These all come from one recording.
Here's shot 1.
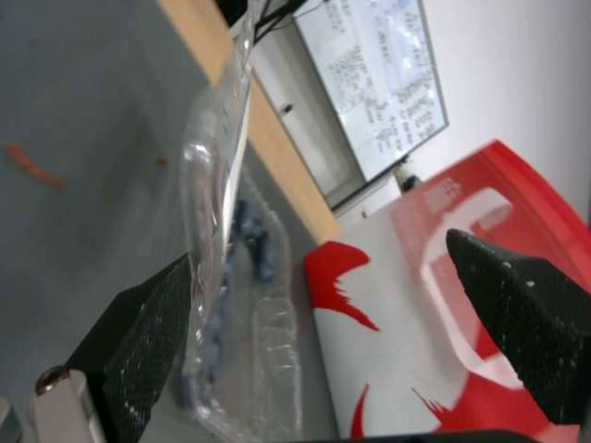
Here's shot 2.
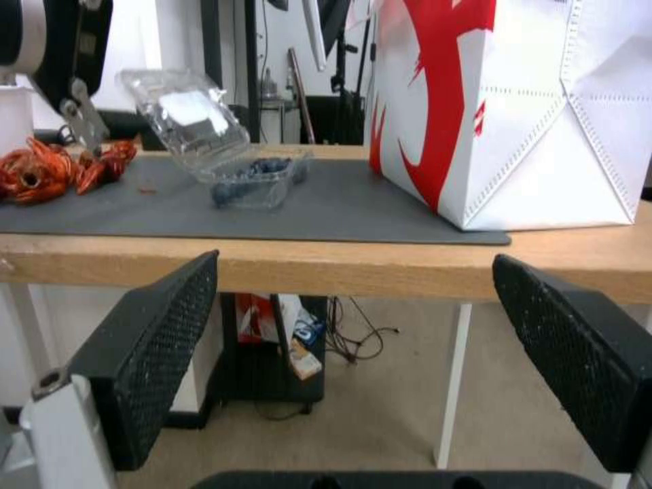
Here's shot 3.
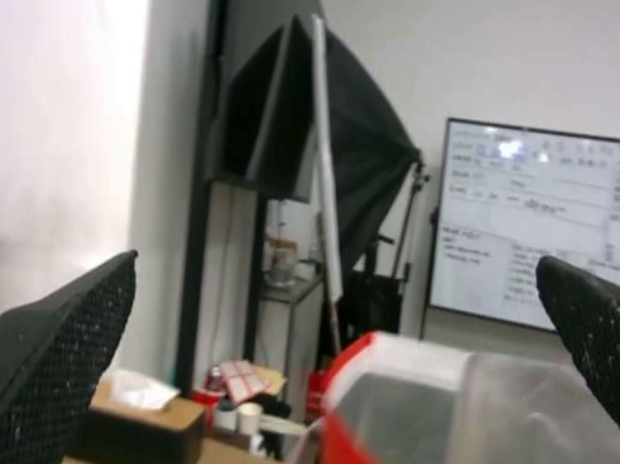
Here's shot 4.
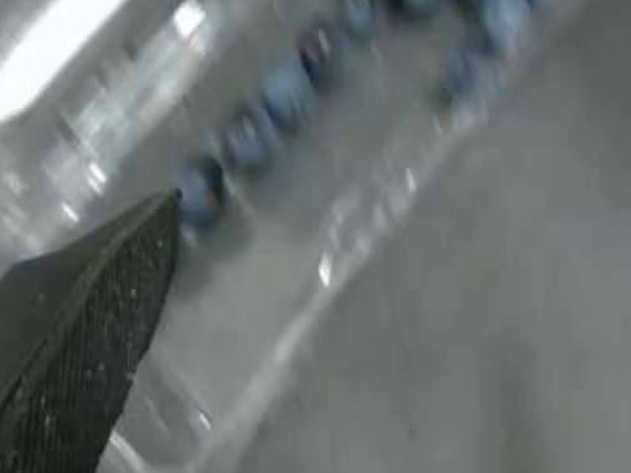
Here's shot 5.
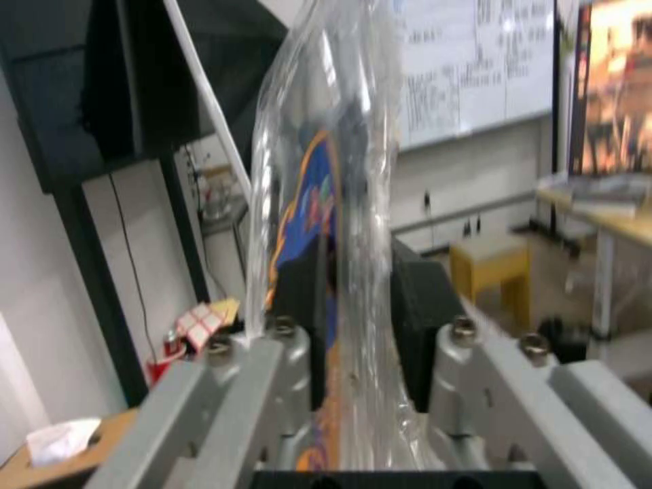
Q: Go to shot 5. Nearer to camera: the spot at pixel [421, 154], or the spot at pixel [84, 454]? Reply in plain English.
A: It looks like the spot at pixel [84, 454] is nearer.
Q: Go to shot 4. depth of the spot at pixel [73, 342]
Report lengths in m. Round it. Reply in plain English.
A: Approximately 0.09 m.
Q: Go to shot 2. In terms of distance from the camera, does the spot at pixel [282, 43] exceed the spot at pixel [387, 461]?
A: yes
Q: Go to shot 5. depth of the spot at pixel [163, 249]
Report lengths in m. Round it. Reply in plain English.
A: Approximately 1.14 m.
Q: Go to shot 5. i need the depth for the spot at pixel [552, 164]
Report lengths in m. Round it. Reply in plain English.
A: The depth is 2.81 m.
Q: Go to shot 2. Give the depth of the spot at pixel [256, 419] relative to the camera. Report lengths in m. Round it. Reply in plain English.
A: The spot at pixel [256, 419] sits about 1.16 m away.
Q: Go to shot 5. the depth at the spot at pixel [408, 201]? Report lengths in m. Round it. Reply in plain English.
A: About 2.96 m.
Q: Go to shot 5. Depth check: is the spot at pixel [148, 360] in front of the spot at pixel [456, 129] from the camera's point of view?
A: yes
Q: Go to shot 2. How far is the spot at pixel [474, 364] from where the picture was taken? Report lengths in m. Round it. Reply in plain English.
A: Looks like 1.46 m.
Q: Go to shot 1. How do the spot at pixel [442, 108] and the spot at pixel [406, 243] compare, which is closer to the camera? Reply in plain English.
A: The spot at pixel [406, 243] is nearer the lens.
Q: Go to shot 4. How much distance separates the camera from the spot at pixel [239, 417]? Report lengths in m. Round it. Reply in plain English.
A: That's 0.20 m.
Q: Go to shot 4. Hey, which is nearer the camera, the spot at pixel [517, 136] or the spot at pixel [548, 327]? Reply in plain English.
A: The spot at pixel [548, 327] is nearer.
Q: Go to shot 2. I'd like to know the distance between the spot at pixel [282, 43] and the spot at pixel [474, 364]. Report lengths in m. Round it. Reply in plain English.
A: Close to 2.28 m.
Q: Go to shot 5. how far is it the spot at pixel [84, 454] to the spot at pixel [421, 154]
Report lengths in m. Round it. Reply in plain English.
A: Straight line: 2.74 m.
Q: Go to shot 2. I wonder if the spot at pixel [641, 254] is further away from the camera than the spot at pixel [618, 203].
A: no
